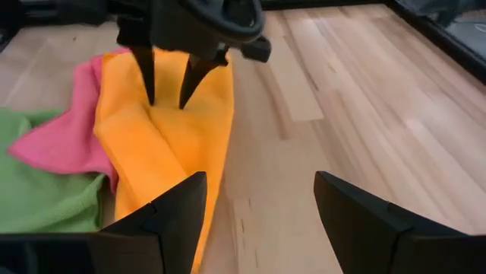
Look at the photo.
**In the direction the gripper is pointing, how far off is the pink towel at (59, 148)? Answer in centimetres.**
12.1 centimetres.

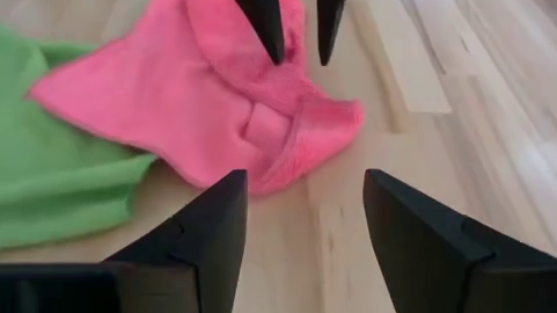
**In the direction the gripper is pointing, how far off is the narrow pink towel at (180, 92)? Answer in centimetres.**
18.5 centimetres.

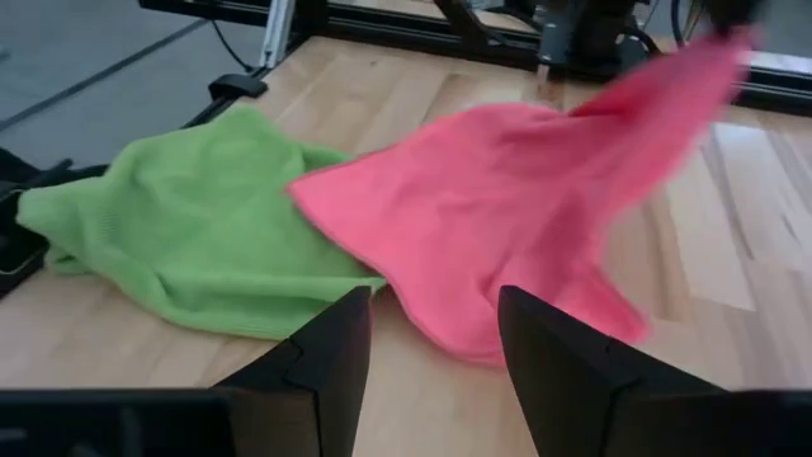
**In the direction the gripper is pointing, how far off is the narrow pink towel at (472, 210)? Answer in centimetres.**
20.1 centimetres.

